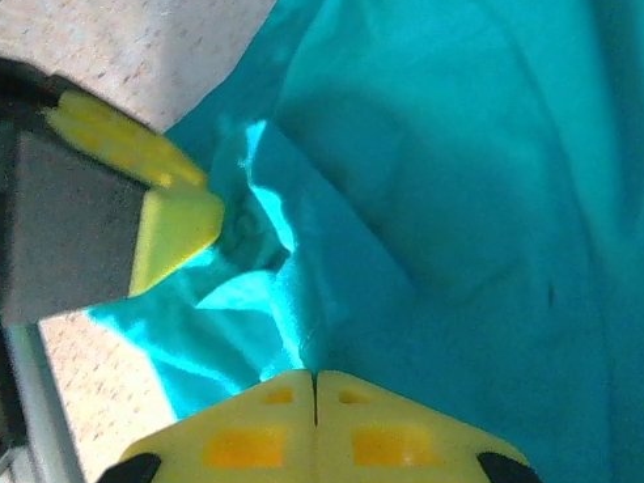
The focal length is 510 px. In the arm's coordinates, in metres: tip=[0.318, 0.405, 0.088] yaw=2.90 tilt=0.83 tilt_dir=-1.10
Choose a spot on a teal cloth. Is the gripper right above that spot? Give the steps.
Teal cloth: pixel (460, 145)
Going straight down, the gripper lands at: (438, 357)
Gap right in the image ~ 0.007 m
Gap up in the image ~ 0.057 m
Image right, in the arm's axes = (cos(yaw), sin(yaw)) = (cos(2.90), sin(2.90)) = (-0.971, 0.239)
Image up, in the arm's axes = (-sin(yaw), cos(yaw)) = (-0.239, -0.971)
Move = gap right * image right + gap up * image up = 0.007 * (-0.971, 0.239) + 0.057 * (-0.239, -0.971) = (-0.020, -0.054) m
Target = tip + move = (0.318, 0.405) + (-0.020, -0.054) = (0.298, 0.351) m
Length of the move = sqrt((-0.020)**2 + (-0.054)**2) = 0.058 m
Lined up (within 0.02 m)? 0.058 >= 0.02, so no
